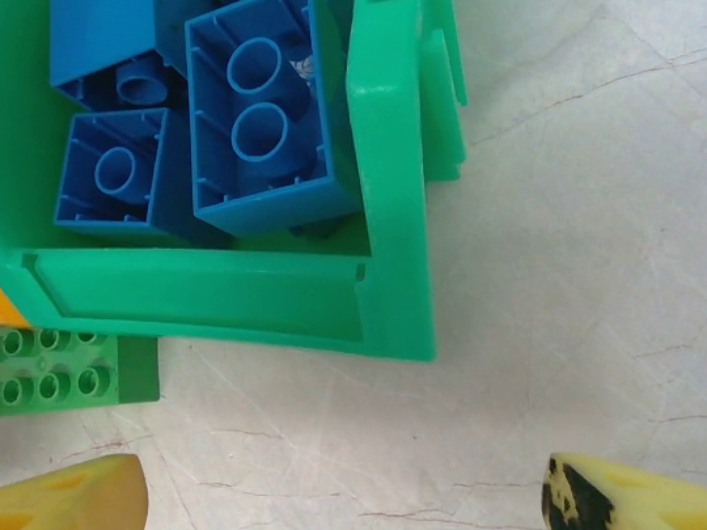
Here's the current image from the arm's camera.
What tool-frame translation puts the tip on the green container seen at 351,292? Answer: The green container seen at 351,292 is 0.1 in to the right, 0.9 in up and 1.2 in forward.
Tell me if the eight-stud green brick seen at 32,371 is further right than the fingers. (yes/no) Answer: no
